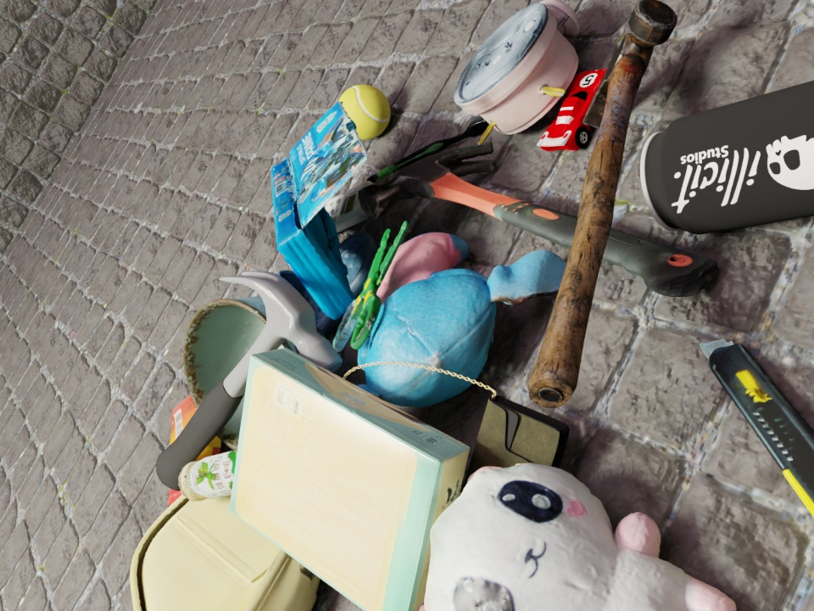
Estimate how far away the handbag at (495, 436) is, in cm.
56.0
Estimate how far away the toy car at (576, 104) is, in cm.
69.3
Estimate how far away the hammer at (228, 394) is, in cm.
72.4
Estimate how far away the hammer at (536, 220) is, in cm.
63.5
